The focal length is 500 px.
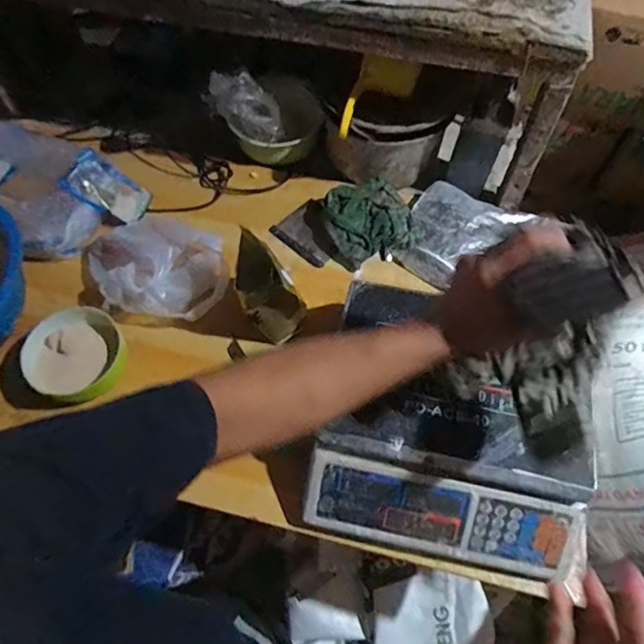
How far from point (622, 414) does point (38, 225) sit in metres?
0.923

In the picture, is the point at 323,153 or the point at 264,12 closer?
the point at 264,12

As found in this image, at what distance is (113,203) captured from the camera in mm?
845

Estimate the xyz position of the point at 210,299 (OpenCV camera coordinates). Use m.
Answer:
(-0.169, -0.034, 0.754)

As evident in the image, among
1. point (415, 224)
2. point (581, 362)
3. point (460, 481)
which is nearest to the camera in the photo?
point (581, 362)

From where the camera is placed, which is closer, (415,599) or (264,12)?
(264,12)

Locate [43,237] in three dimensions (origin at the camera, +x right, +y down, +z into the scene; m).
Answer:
(-0.441, -0.134, 0.787)

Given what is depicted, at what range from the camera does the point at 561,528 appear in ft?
1.879

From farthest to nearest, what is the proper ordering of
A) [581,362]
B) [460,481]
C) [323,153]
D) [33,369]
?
[323,153], [33,369], [460,481], [581,362]

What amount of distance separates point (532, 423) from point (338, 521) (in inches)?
10.76

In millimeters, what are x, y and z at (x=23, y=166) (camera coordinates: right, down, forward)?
(-537, -279, 892)

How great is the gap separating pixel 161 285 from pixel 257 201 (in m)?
0.259

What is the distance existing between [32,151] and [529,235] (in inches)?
33.81

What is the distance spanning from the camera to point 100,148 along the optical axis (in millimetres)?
953

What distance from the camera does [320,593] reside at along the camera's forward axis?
93.9 centimetres

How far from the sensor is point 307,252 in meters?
0.857

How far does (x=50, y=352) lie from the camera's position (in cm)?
71.7

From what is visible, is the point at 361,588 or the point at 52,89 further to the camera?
the point at 52,89

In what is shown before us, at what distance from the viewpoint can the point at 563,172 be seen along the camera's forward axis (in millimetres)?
1217

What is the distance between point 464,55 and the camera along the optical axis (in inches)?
26.45

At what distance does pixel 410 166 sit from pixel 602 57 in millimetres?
408

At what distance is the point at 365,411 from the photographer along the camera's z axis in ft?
1.954

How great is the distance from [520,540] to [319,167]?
2.307ft
